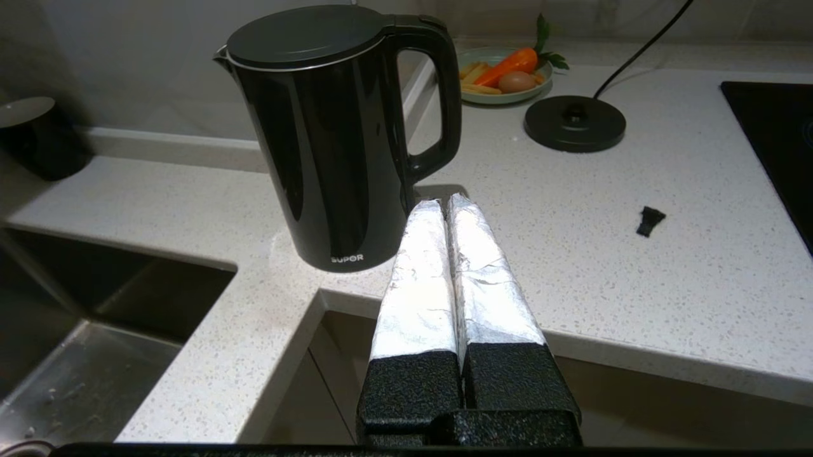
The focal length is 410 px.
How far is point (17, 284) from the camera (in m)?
0.597
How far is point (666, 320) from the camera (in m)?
0.379
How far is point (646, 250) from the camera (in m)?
0.438
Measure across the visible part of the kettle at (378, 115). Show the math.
Actual span ≈ 18.6 cm
Endpoints: (268, 163), (458, 81)
Apparent span = √((458 − 268)² + (163 − 81)²) = 207 px
